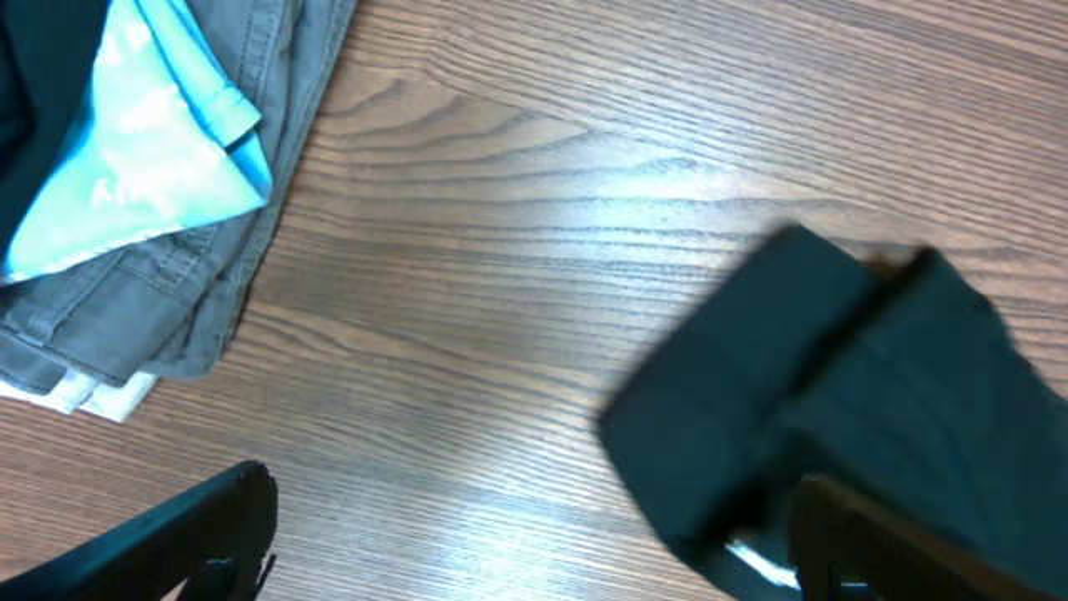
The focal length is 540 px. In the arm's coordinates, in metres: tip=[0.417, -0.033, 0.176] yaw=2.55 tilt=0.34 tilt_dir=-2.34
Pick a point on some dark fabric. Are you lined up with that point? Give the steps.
Dark fabric: pixel (50, 27)
Going straight down, the gripper lands at: (511, 324)
Gap right in the image ≈ -0.143 m
Gap up in the image ≈ 0.106 m
Image right, in the arm's axes = (cos(yaw), sin(yaw)) = (cos(2.55), sin(2.55)) = (-0.830, 0.558)
Image up, in the arm's axes = (-sin(yaw), cos(yaw)) = (-0.558, -0.830)
Move = gap right * image right + gap up * image up = -0.143 * (-0.830, 0.558) + 0.106 * (-0.558, -0.830) = (0.060, -0.168) m
Goal = tip + move = (0.417, -0.033) + (0.060, -0.168) = (0.477, -0.201) m
Length of the move = sqrt(0.060^2 + (-0.168)^2) = 0.178 m
Lined up (within 0.02 m)? 0.178 >= 0.02, so no
